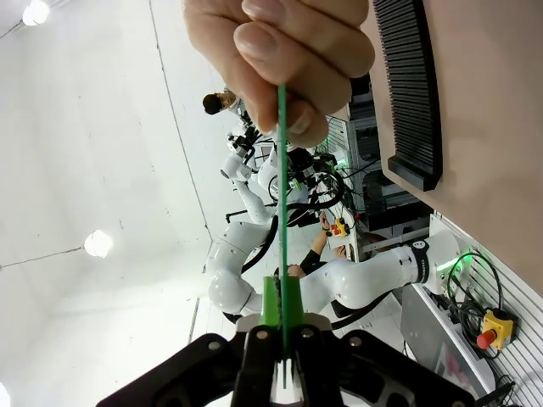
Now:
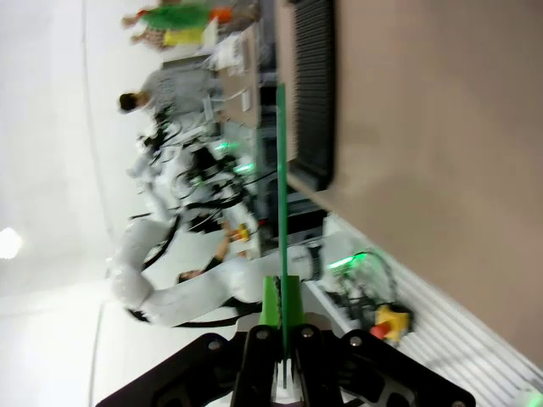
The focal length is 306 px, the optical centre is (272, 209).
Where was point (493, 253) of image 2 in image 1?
out of view
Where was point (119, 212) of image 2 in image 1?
[214, 207]
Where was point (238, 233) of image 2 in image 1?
[336, 228]
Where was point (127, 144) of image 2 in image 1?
[217, 143]
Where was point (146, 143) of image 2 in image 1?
[237, 143]
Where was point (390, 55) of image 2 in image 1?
[493, 40]
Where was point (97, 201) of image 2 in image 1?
[191, 199]
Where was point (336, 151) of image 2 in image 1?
[442, 147]
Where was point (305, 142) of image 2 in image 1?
[408, 137]
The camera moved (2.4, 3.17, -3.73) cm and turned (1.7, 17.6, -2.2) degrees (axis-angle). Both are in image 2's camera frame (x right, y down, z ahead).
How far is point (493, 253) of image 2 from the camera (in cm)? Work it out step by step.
Same point in image 1: out of view, so can't triangulate
Depth ≈ 32.0 cm
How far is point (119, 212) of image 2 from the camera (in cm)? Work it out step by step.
Same point in image 1: (214, 207)
Lens distortion: too large to triangulate
Depth ≈ 486.6 cm
